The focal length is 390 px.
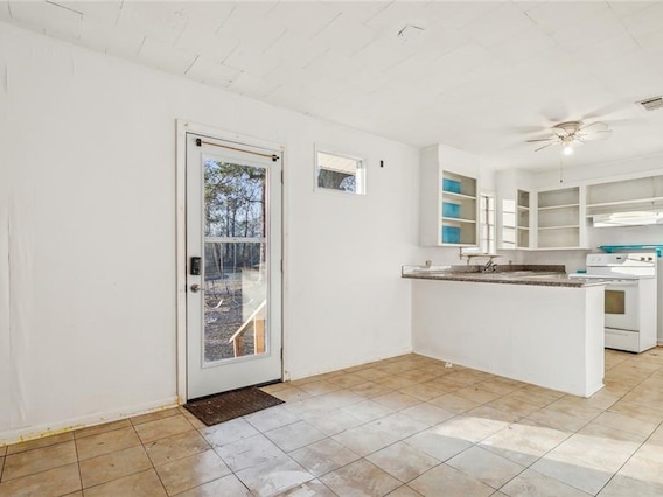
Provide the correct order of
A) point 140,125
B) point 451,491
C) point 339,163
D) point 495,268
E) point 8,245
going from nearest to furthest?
point 451,491 → point 8,245 → point 140,125 → point 339,163 → point 495,268

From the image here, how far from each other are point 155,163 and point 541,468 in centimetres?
329

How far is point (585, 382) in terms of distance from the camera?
3.22 metres

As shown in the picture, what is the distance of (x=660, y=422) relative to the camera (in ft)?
8.88

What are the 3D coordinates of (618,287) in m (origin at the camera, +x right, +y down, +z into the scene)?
(3.66, 0.50, 4.82)

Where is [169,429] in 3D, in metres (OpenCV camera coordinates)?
(-1.11, 1.25, 2.68)

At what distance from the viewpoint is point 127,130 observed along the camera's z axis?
2897mm

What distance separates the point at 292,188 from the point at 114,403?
227 cm

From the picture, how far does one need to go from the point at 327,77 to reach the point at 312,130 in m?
0.88

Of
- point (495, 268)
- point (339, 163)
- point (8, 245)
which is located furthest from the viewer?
point (495, 268)

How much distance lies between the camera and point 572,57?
2685 millimetres

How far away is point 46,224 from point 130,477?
169 cm

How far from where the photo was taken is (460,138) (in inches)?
178

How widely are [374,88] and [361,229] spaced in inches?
62.0

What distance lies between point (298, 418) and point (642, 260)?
486 cm

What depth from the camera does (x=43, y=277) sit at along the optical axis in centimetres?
260

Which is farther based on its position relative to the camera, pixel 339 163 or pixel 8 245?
pixel 339 163

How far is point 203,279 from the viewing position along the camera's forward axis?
325 centimetres

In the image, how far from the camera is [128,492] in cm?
198

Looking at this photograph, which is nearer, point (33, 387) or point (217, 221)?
point (33, 387)

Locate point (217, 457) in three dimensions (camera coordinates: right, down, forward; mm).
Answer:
(-671, 1240, 2303)

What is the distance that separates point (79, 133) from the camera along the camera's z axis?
2.71 metres

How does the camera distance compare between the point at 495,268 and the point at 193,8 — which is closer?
the point at 193,8
